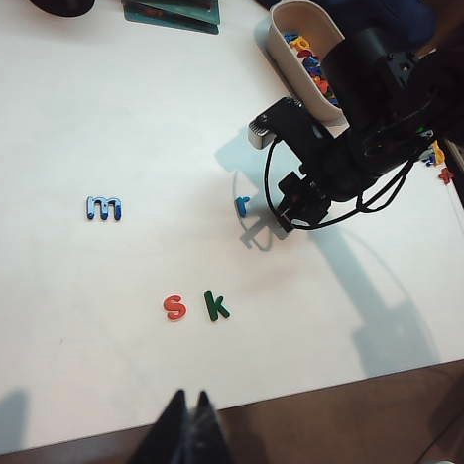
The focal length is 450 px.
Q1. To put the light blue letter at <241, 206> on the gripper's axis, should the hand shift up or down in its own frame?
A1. For pointing at the light blue letter at <241, 206>, the required vertical shift in gripper coordinates is down.

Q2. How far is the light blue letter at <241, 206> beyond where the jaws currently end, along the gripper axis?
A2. The light blue letter at <241, 206> is 16.4 inches ahead.

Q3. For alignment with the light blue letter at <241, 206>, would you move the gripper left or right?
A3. Right for the light blue letter at <241, 206>.

